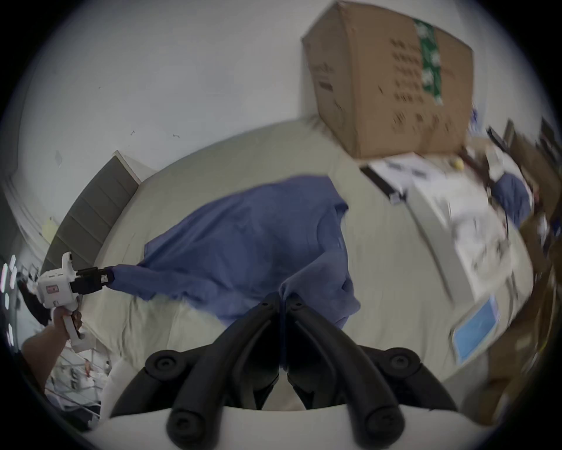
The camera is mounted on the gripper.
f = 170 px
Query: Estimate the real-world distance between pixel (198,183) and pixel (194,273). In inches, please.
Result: 16.7
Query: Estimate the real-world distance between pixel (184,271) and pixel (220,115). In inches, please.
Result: 36.7
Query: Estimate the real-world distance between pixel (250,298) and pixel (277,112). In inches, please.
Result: 39.0
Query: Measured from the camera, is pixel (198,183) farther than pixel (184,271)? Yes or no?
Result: yes
